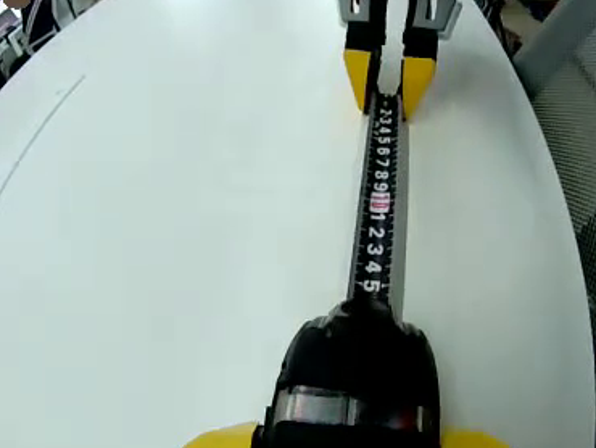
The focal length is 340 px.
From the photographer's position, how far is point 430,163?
21.0 centimetres

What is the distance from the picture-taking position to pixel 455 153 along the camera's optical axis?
0.211 meters

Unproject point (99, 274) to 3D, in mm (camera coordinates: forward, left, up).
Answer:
(220, 149, -32)

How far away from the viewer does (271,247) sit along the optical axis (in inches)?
7.84

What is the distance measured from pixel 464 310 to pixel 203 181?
0.631ft

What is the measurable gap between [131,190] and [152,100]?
0.135m

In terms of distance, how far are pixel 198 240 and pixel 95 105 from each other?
0.323m

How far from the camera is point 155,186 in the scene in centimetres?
25.3

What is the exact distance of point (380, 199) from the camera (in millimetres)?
198

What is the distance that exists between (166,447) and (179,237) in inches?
5.11

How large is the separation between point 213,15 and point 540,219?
0.532m

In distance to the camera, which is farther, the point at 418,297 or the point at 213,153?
the point at 213,153

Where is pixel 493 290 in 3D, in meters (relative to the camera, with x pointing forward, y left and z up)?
(0.156, -0.102, -0.034)

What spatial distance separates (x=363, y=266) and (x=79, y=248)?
8.88 inches

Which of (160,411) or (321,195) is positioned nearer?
(160,411)

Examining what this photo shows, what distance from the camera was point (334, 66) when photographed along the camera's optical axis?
295mm

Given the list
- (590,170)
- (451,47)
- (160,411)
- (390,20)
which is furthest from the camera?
(390,20)

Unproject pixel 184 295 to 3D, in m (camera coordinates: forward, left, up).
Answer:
(0.194, 0.069, -0.041)

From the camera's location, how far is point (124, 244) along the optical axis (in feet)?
0.751

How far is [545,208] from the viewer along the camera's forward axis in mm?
174

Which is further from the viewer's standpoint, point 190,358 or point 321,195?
point 321,195

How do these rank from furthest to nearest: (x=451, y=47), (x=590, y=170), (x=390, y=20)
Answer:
1. (x=390, y=20)
2. (x=451, y=47)
3. (x=590, y=170)

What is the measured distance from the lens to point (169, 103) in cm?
32.1
